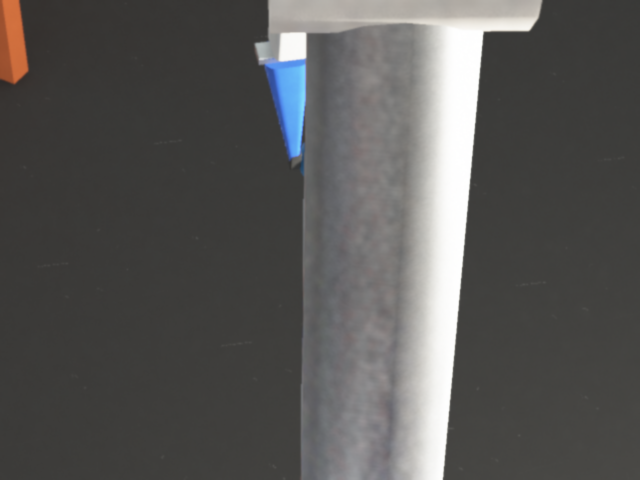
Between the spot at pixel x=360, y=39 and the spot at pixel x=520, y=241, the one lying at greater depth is the spot at pixel x=520, y=241.
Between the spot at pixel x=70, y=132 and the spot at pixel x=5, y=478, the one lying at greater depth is the spot at pixel x=70, y=132.
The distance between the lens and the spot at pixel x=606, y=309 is 2.32m.
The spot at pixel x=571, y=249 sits 2.40m from the camera.
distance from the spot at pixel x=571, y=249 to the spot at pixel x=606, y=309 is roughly 0.12m
